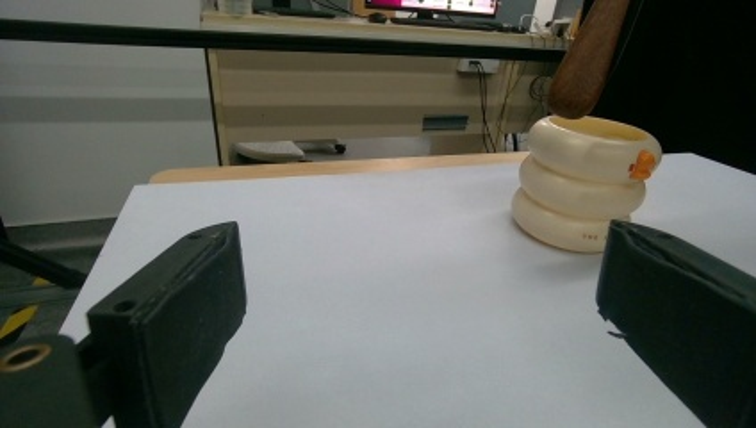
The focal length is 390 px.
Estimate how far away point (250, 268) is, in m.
0.283
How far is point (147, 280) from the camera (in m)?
0.066
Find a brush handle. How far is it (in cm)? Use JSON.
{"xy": [578, 82], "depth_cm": 24.2}
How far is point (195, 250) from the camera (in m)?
0.077
